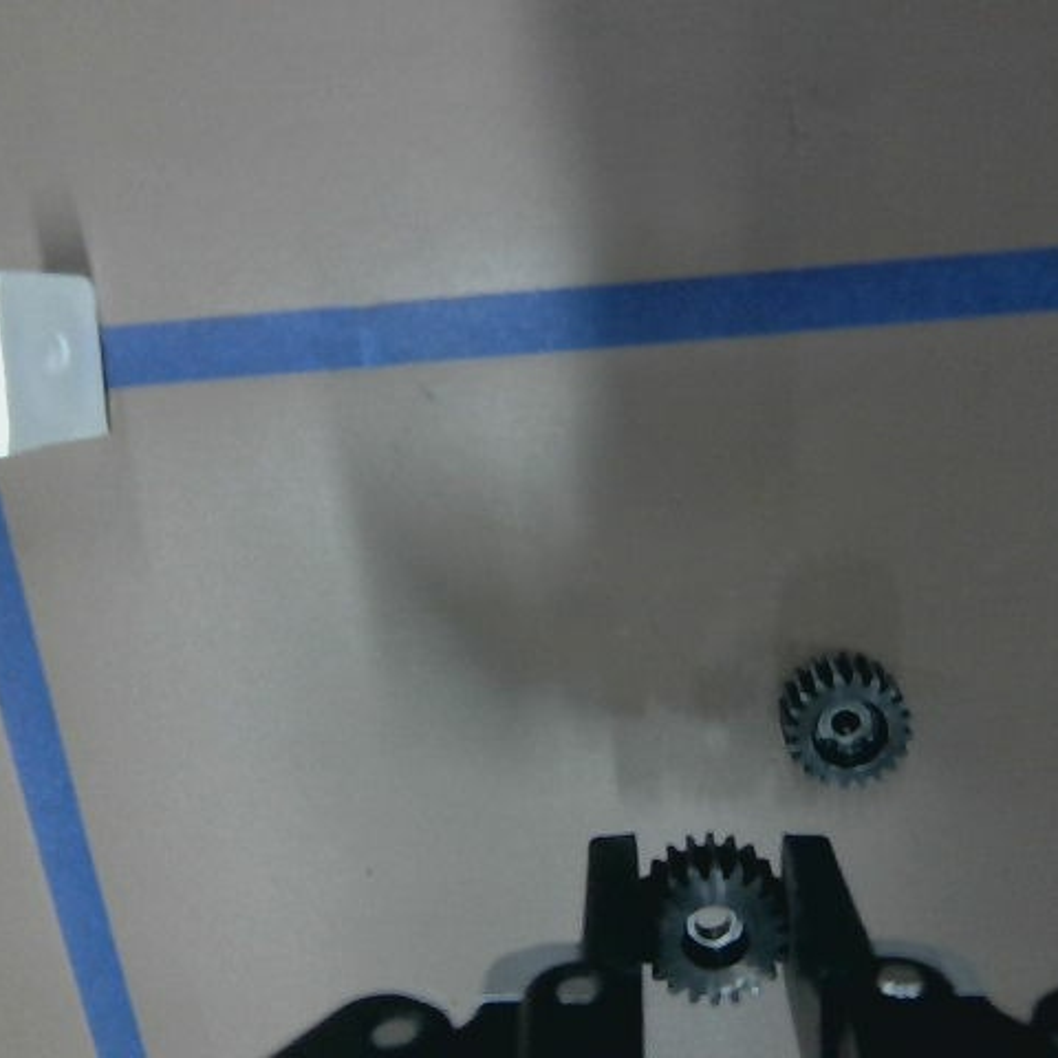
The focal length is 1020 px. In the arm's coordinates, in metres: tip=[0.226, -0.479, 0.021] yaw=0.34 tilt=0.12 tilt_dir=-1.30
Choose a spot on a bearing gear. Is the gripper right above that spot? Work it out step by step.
Bearing gear: pixel (847, 728)
Where the gripper would land: (709, 899)
Error right in the picture ≈ 0.026 m
Error up in the picture ≈ 0.019 m
Picture right, in the arm's axes = (cos(yaw), sin(yaw)) = (cos(0.34), sin(0.34)) = (0.943, 0.333)
Picture up, in the arm's axes = (-sin(yaw), cos(yaw)) = (-0.333, 0.943)
Move = error right × picture right + error up × picture up = 0.026 × (0.943, 0.333) + 0.019 × (-0.333, 0.943) = (0.018, 0.027) m
New position = tip + move = (0.226, -0.479) + (0.018, 0.027) = (0.244, -0.452) m
Length of the move = √(0.018² + 0.027²) = 0.032 m
Lined up (within 0.02 m)? 0.032 ≥ 0.02, so no
